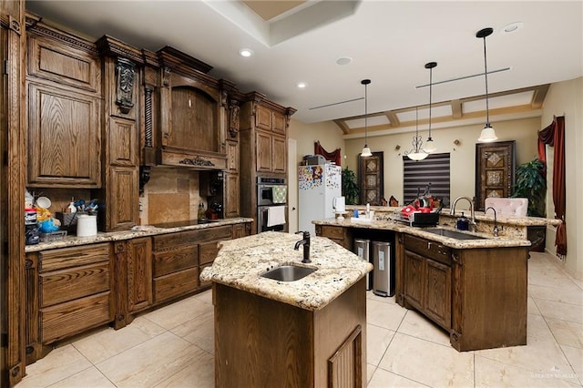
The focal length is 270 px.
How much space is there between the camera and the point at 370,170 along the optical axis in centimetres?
780

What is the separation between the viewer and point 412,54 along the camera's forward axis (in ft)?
10.0

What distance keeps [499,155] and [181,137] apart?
6697mm

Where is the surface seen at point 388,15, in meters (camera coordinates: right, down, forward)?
(0.86, -1.58, 2.39)

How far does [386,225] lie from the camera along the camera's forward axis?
3125 millimetres

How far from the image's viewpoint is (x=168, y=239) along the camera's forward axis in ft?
9.48

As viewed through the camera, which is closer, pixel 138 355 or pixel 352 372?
pixel 352 372

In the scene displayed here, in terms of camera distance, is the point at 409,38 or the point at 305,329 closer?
the point at 305,329

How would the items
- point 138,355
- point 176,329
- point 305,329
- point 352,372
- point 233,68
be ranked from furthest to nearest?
point 233,68, point 176,329, point 138,355, point 352,372, point 305,329

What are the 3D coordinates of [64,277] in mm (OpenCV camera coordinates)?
(-1830, 671, 2170)

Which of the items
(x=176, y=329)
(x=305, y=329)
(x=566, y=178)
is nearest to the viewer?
(x=305, y=329)

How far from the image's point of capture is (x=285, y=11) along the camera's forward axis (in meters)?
2.72

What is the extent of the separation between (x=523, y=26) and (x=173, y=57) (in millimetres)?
3482

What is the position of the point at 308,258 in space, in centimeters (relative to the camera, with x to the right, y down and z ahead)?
(10, 38, 158)

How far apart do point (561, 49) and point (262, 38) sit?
3.24 metres

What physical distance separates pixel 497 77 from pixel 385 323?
11.8ft

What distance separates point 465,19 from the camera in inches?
95.7

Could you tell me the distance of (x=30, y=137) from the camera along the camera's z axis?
2.18 meters

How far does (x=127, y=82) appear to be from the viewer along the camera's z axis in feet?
8.82

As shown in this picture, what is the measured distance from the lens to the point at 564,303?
301cm

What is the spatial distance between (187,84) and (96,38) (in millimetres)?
968

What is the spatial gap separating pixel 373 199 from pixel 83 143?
22.2 ft

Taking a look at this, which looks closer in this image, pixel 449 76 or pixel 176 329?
pixel 176 329
